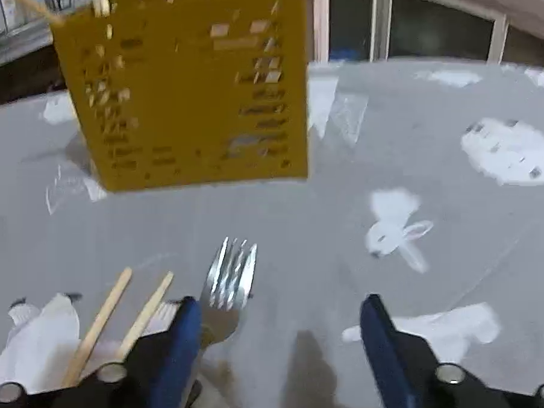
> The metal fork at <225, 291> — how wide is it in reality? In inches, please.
1.0
